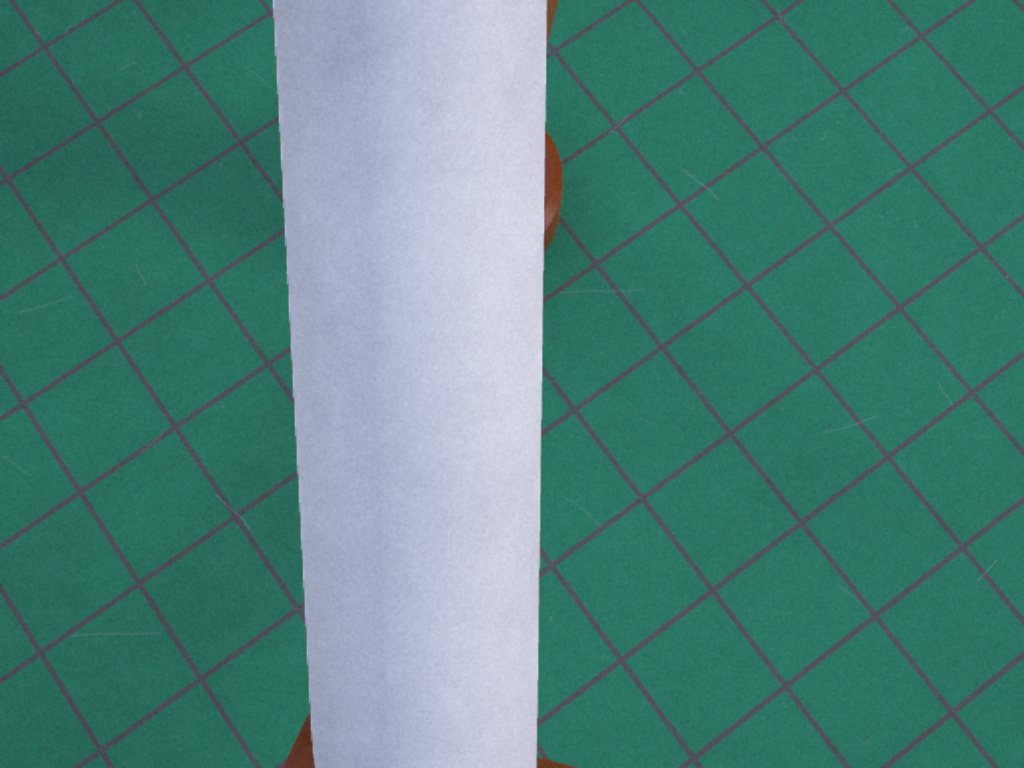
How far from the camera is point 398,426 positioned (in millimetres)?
204

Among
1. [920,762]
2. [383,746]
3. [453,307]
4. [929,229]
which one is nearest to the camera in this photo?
[453,307]

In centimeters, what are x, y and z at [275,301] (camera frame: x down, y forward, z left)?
(-3.6, 52.1, 10.2)

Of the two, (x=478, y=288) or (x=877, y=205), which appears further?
(x=877, y=205)

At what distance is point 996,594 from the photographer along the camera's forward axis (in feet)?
1.602

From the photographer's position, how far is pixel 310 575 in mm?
225

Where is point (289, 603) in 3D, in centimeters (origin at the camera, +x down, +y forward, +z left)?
(8.9, 48.9, 9.0)

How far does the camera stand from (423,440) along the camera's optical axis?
0.205 metres

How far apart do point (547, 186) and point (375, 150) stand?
0.311m

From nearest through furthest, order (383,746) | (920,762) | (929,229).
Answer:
1. (383,746)
2. (920,762)
3. (929,229)

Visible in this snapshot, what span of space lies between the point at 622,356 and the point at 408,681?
309 millimetres

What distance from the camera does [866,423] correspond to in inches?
19.93

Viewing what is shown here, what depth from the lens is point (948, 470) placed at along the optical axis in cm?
50.1

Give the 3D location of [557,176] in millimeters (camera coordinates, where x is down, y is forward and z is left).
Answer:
(-86, 499, -19)

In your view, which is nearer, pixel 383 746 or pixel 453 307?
pixel 453 307

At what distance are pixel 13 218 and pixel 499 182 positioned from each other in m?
0.401

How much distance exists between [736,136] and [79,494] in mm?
323

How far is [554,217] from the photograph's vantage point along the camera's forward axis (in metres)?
0.499

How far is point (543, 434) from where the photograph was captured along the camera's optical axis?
50.6cm

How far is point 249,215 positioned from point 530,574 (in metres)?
0.344

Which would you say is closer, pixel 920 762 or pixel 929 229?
pixel 920 762

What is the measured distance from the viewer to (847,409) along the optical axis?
50.8cm

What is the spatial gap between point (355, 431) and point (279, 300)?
1.070 ft
